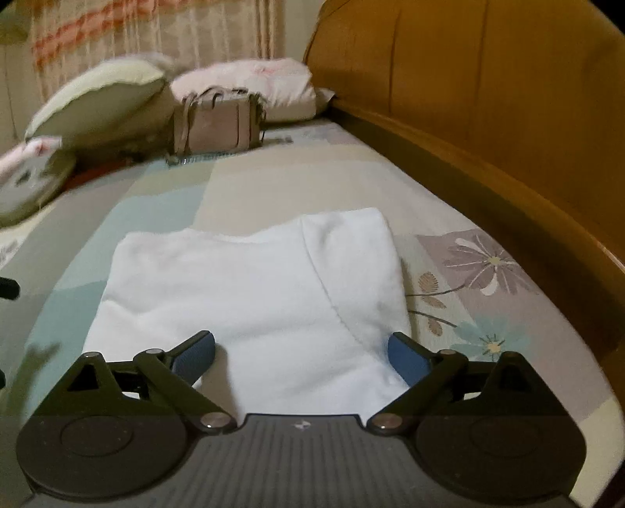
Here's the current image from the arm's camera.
Query: how far away is the spot at pixel (162, 113) from the camera in this shot
Answer in cm. Roughly is fine. Reply in plain English.
Result: That's 63 cm.
Query: What is the depth value of the spot at pixel (213, 108), in cm? Roughly is fine. Reply in plain English.
Result: Looks like 54 cm.
Query: Straight-line distance, the spot at pixel (111, 142) to the spot at pixel (422, 281), in cm? Roughly is fine. Reply in plain English.
Result: About 84 cm.
Query: between the spot at pixel (234, 397) and the spot at pixel (111, 142) which is further from camera
Reply in plain English.
Result: The farther one is the spot at pixel (111, 142).
Query: Estimate how far from the lens the spot at pixel (449, 283) is. Answer in cm. Roughly is fine. Reply in plain English.
Result: 22 cm or so.
Query: Let me know the depth of the spot at pixel (422, 281). Answer in cm. Roughly is fine. Reply in plain English.
Result: Approximately 22 cm.
Query: What's the range from the camera to the spot at pixel (107, 261), in cm? Roughly is fine. Reply in plain English.
Result: About 28 cm.
Query: How far apart, point to point, are the spot at pixel (107, 261) and the spot at pixel (213, 108), in cm? Roughly is fine. Reply in plain English.
Result: My estimate is 42 cm.
